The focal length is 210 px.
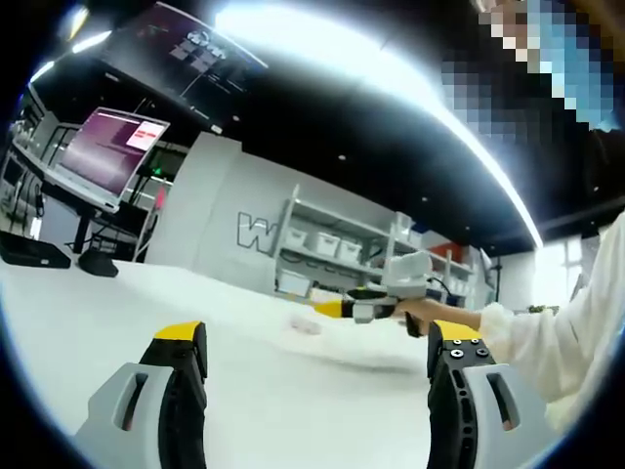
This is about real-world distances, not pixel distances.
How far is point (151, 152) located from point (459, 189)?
18.195ft

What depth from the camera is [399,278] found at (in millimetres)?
300

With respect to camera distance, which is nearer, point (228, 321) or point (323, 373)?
point (323, 373)

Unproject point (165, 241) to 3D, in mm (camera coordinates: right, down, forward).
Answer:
(-2071, 110, 2319)

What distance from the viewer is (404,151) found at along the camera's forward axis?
2.577 m

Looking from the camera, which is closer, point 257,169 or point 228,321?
point 228,321

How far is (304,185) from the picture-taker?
11.320 ft

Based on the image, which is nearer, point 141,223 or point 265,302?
point 265,302

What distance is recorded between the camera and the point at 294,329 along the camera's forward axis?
1.457 ft

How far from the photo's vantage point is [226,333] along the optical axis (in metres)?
0.278

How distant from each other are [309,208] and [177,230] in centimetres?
189.6

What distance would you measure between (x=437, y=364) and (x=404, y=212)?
425.2 centimetres

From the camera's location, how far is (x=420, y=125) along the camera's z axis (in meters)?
2.099

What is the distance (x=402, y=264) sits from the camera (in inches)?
12.06

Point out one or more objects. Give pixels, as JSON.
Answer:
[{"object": "mouse", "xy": [98, 264]}, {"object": "table", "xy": [78, 313]}, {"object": "stand", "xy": [82, 232]}, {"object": "keyboard", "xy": [35, 251]}]

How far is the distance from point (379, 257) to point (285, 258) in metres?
1.634

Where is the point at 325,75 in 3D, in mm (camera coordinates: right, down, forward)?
(120, -1757, 1802)

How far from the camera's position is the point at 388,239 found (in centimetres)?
306.9
